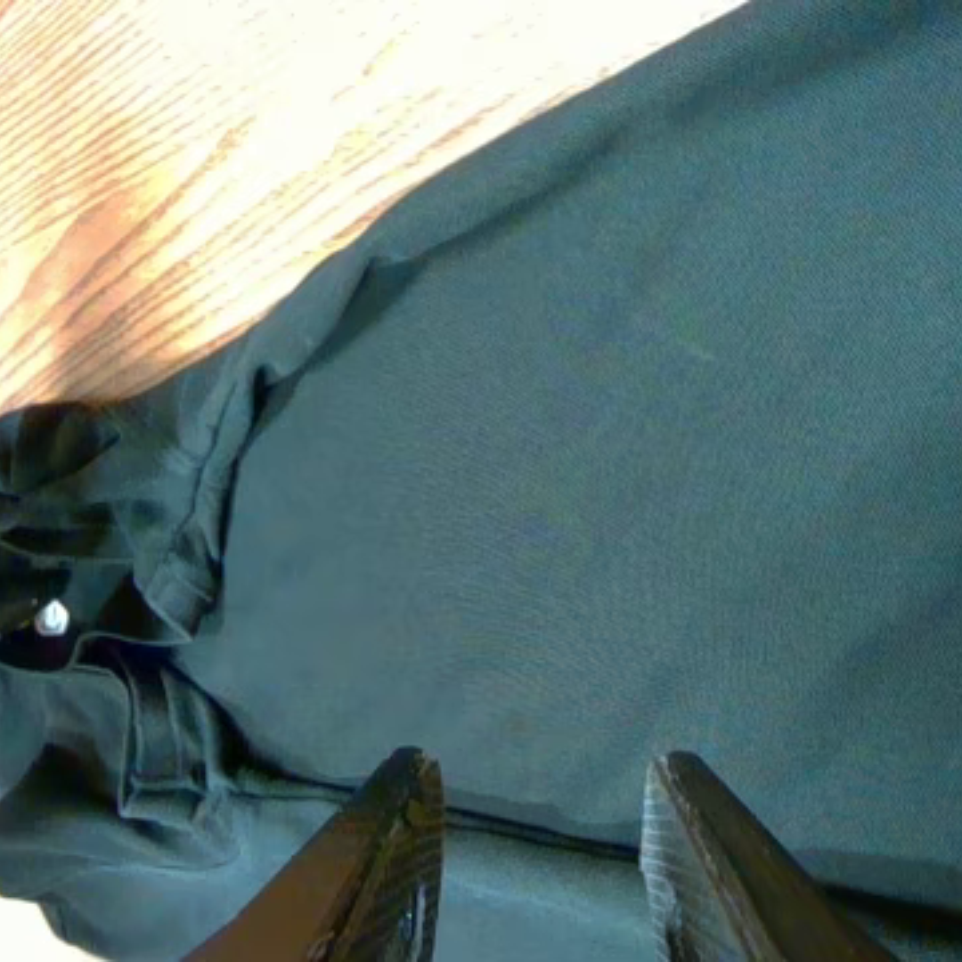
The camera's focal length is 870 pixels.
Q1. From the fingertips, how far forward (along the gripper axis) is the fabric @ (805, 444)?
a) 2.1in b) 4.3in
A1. b) 4.3in

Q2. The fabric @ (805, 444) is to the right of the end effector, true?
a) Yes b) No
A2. a) Yes

